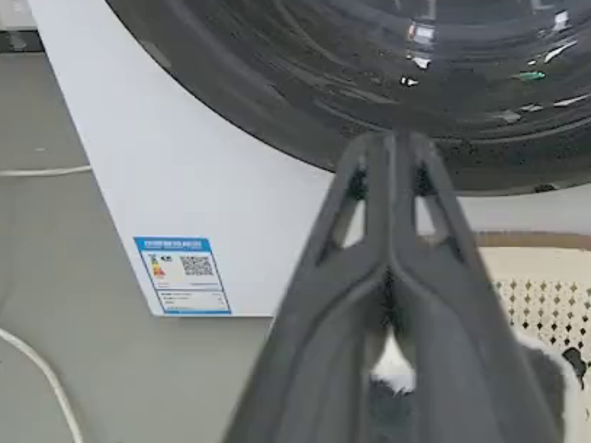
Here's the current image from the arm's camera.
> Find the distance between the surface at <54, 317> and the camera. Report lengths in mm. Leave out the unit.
805
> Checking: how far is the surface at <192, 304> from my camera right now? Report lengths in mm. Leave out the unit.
715
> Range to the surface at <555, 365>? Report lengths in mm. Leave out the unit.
524
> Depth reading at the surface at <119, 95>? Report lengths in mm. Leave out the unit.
546
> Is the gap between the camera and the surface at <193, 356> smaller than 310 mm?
no
